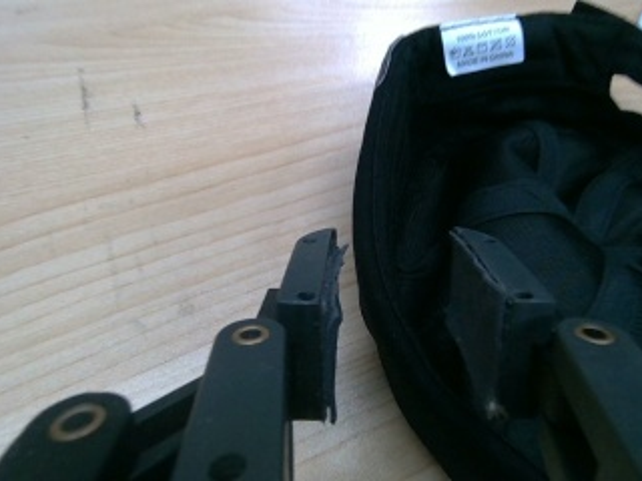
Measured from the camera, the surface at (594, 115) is 184 mm away.
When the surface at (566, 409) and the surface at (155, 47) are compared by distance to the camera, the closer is the surface at (566, 409).
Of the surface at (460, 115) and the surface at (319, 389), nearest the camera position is the surface at (319, 389).
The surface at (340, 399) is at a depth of 142 mm.
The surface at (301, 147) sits 200 mm from the camera.
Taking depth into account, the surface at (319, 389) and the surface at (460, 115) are 143 mm apart.
